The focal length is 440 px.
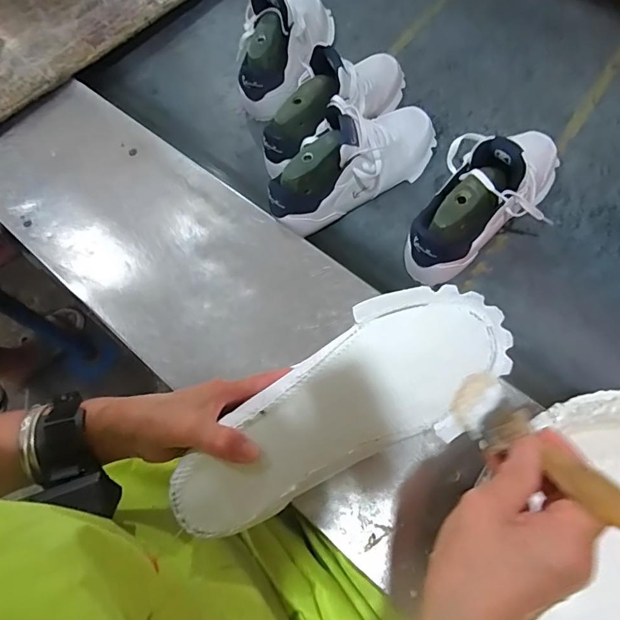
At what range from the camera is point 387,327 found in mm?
353

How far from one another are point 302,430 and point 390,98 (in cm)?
55.8

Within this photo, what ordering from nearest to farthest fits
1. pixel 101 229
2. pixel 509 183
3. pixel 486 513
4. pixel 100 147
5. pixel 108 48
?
pixel 486 513 < pixel 509 183 < pixel 101 229 < pixel 100 147 < pixel 108 48

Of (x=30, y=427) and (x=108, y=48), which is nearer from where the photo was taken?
(x=30, y=427)

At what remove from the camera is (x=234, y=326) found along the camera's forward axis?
0.54 m

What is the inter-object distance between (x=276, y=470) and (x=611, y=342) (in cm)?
43.0

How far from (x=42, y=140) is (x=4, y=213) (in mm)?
140

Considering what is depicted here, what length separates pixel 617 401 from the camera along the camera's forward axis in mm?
376

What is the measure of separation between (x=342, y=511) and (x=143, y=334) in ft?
1.00

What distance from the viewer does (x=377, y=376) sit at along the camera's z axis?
347mm

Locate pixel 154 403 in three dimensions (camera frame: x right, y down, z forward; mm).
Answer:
(-126, 75, 365)

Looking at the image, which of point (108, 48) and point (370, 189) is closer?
point (370, 189)

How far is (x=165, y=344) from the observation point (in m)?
0.54

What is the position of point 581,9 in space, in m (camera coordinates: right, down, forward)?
(0.474, -0.525, 0.733)

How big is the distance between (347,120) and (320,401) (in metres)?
0.35

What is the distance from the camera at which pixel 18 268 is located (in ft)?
4.37

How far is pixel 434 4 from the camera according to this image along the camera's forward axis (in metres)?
0.77

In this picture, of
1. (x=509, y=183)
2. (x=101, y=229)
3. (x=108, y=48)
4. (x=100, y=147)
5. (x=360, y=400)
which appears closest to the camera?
(x=360, y=400)

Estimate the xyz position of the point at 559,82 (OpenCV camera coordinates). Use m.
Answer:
(0.397, -0.361, 0.675)

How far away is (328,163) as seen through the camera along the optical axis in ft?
1.77

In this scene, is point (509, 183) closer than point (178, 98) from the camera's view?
Yes

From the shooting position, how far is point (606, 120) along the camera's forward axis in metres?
0.65

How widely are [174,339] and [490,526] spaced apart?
0.41 metres
